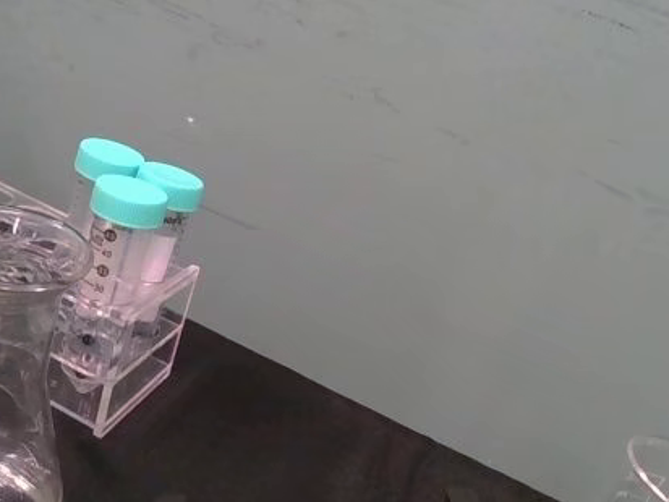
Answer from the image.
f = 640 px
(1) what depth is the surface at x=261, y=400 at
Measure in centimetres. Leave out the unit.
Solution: 38.2
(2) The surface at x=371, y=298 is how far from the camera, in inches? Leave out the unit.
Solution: 27.4
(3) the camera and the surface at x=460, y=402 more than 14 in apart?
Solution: Yes.
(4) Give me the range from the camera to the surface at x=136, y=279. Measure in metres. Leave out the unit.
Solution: 0.293
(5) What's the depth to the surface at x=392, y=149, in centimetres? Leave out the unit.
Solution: 64.7
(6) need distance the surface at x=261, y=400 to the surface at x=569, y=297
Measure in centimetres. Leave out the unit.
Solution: 38.3
